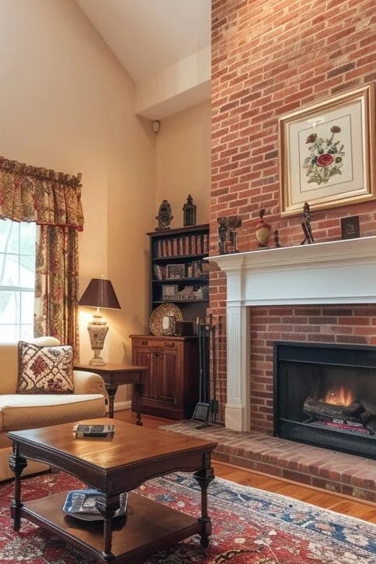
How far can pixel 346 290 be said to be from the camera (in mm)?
3587

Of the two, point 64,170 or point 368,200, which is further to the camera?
point 64,170

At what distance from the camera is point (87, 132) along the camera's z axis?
17.3ft

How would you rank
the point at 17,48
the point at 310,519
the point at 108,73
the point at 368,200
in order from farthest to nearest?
1. the point at 108,73
2. the point at 17,48
3. the point at 368,200
4. the point at 310,519

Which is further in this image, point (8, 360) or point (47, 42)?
point (47, 42)

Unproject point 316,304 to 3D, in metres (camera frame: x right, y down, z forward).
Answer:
(0.90, 0.16, 3.80)

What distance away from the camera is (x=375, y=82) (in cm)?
356

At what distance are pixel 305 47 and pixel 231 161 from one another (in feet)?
3.24

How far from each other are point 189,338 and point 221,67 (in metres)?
2.45

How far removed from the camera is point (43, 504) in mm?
2321

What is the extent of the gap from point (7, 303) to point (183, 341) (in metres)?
1.69

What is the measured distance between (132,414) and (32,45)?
3.76 meters

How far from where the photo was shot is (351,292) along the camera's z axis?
11.7ft

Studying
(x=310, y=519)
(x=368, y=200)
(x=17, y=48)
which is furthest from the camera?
(x=17, y=48)

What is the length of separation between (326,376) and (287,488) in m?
0.93

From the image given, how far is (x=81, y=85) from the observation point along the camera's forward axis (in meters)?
5.23

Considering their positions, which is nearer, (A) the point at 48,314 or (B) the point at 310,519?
(B) the point at 310,519

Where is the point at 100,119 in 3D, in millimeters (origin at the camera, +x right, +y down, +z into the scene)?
(-948, -1740, 5413)

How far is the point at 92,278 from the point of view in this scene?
5.23 meters

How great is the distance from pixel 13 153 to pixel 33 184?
0.34m

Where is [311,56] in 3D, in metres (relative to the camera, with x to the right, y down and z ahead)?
(0.88, -1.65, 3.90)

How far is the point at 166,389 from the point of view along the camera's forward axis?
16.4 feet

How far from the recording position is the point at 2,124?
4495 mm
